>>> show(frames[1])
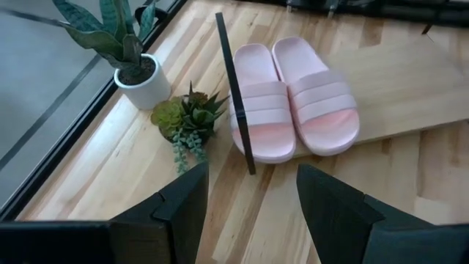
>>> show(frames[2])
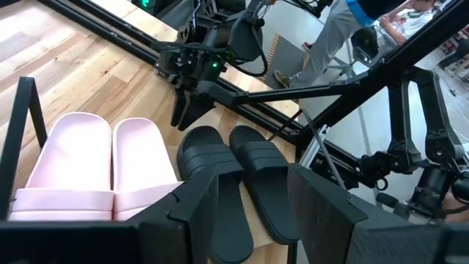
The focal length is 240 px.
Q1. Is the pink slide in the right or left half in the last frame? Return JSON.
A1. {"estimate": "left"}

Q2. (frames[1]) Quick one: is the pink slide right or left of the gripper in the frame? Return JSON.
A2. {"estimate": "right"}

